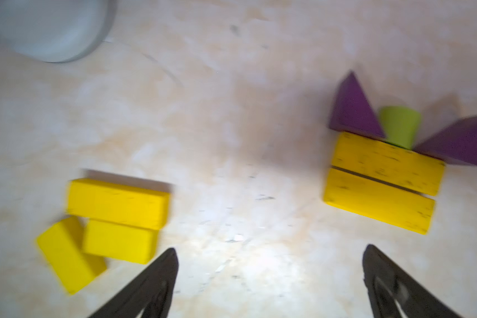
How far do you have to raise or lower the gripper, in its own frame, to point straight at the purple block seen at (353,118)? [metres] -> up by 0.045
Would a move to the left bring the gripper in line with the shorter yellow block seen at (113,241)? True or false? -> True.
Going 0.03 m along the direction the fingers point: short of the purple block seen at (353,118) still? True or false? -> True.
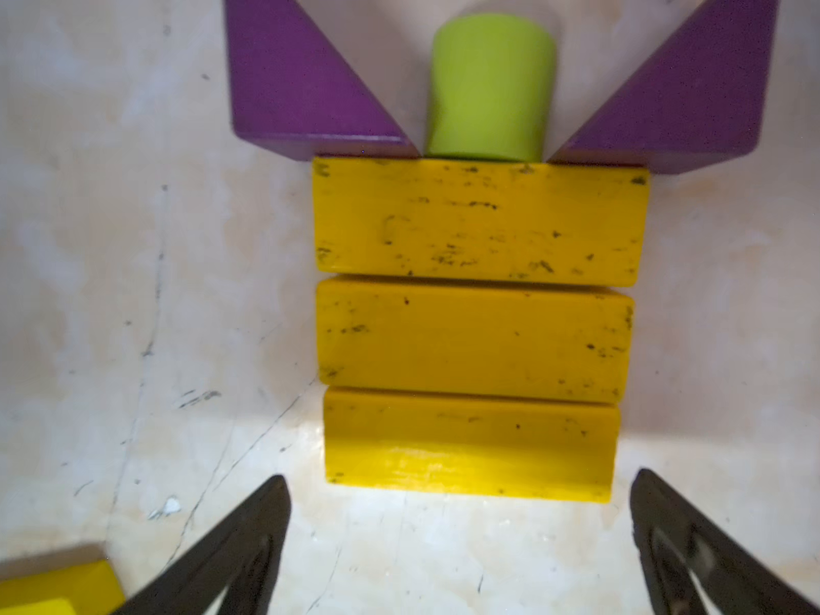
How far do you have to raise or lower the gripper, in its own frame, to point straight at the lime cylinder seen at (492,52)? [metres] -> up by 0.102
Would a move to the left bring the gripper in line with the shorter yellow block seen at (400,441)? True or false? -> True.
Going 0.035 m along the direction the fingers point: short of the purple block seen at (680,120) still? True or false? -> False.
